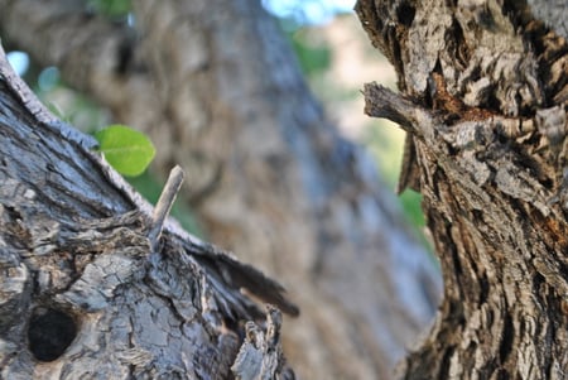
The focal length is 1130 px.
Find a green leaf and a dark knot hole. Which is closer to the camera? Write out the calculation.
Green leaf: at (125, 149), depth ~ 65.3 cm
Dark knot hole: at (51, 333), depth ~ 57.4 cm
Compare the depths: 57.4 < 65.3
Closer: dark knot hole
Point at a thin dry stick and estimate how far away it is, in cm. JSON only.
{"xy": [165, 203], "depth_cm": 59.4}
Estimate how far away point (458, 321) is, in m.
0.658
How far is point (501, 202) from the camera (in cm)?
54.1
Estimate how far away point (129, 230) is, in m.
0.569
